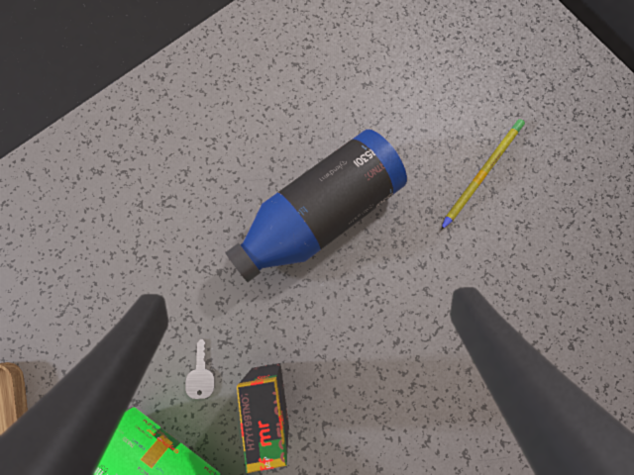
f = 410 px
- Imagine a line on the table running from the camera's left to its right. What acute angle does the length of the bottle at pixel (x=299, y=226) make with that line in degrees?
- approximately 38°
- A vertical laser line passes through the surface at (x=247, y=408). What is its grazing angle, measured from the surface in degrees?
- approximately 90°
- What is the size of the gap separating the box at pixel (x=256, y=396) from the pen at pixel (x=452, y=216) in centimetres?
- approximately 18.0 centimetres
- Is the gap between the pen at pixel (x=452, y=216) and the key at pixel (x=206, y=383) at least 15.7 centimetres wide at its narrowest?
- yep
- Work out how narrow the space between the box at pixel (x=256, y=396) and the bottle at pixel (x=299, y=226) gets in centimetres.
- approximately 6.7 centimetres
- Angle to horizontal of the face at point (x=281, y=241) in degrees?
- approximately 35°
